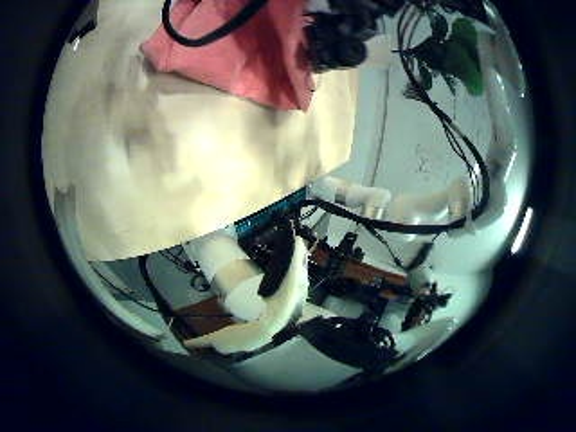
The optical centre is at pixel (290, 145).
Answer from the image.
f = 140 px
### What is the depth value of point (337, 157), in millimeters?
~640 millimeters.

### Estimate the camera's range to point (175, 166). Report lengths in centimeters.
~15.7 centimeters.

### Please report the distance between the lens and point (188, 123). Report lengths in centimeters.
~16.3 centimeters.

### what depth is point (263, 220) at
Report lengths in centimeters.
~39.2 centimeters.

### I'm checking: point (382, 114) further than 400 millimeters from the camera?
Yes.

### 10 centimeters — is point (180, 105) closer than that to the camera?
No.

